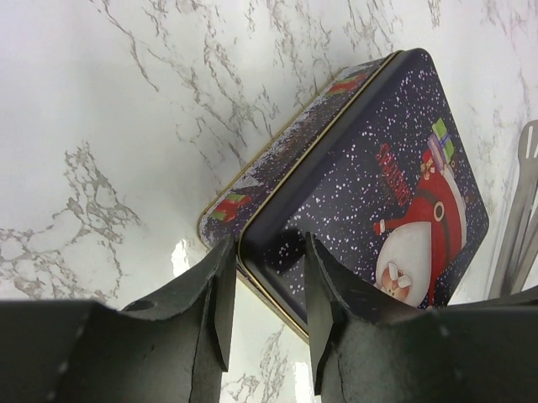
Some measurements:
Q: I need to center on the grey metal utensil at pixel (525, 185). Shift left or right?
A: Right, I think.
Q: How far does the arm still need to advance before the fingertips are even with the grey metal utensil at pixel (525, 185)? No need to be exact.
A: Looks like 8 inches.
